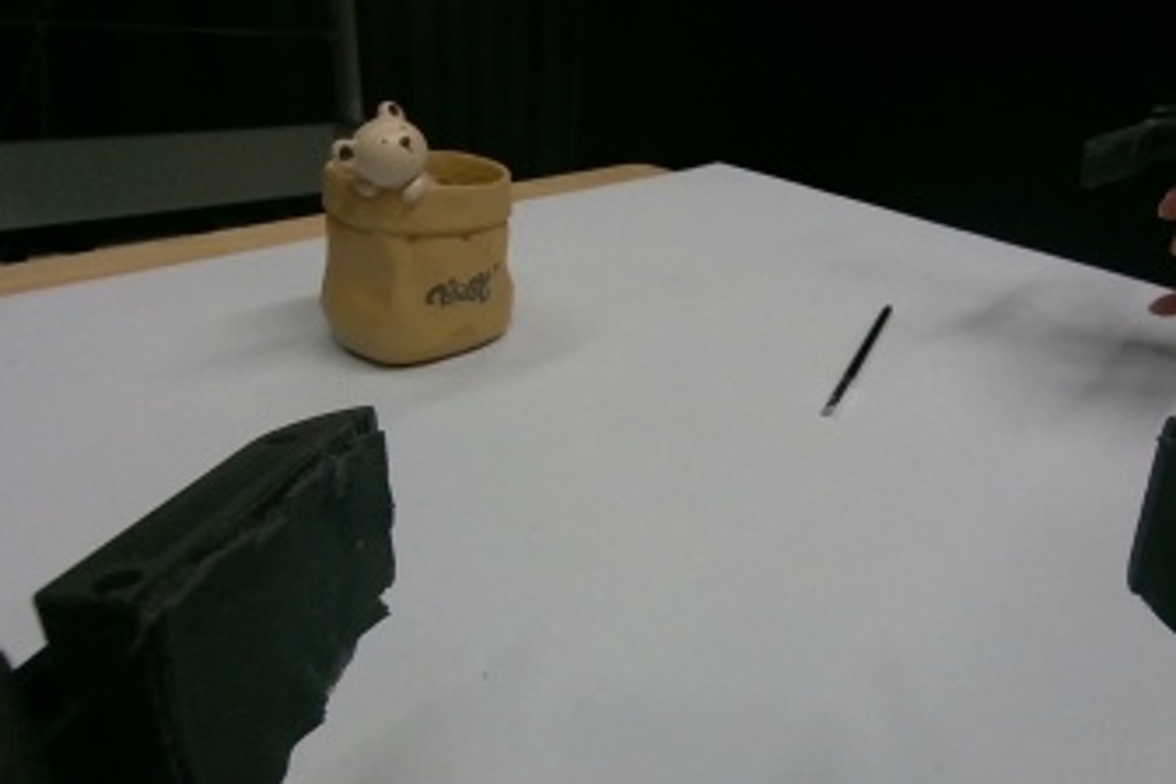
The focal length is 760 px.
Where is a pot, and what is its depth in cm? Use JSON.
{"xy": [421, 257], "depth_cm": 31.4}
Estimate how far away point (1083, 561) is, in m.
0.275
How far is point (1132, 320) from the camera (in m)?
0.514
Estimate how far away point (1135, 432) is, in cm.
37.1
